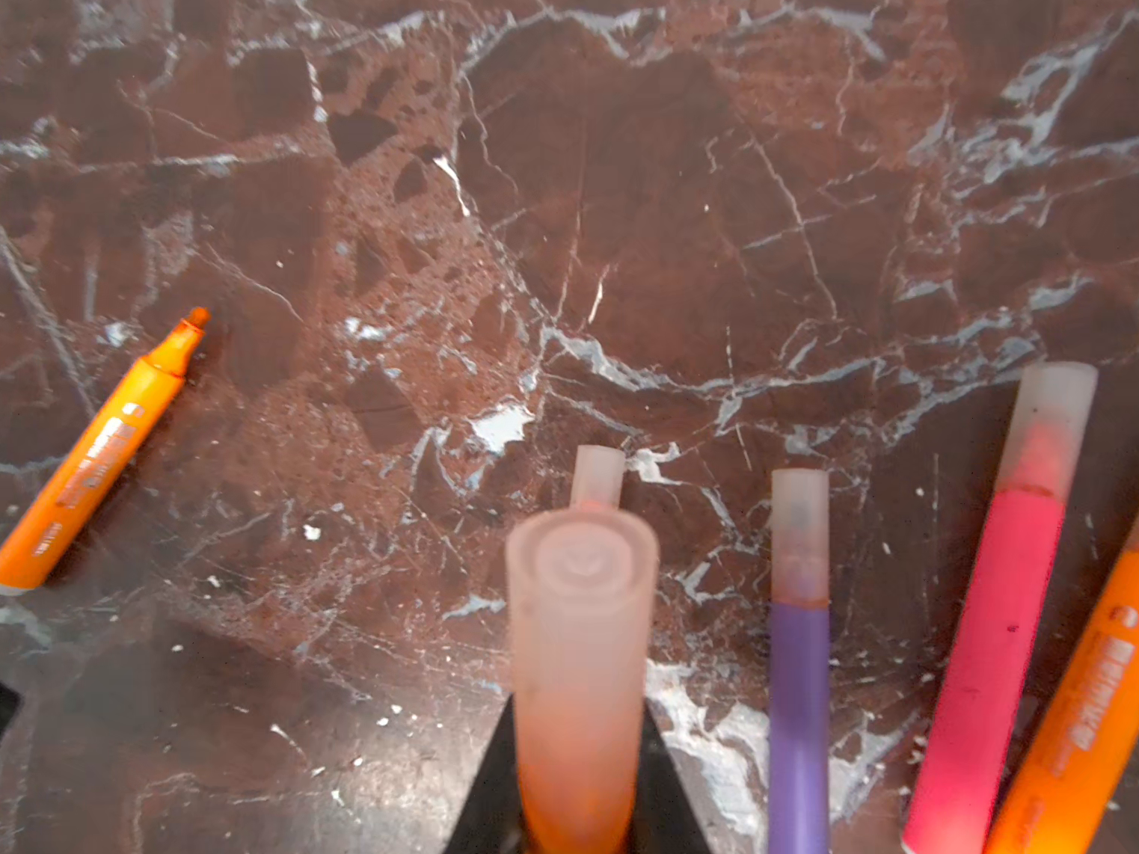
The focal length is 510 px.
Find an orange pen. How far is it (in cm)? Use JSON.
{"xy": [136, 405], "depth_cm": 18.9}
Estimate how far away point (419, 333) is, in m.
0.186
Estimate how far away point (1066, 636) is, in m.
0.138
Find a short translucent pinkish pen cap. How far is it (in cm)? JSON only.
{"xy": [1059, 386], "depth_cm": 13.7}
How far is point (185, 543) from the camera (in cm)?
19.0
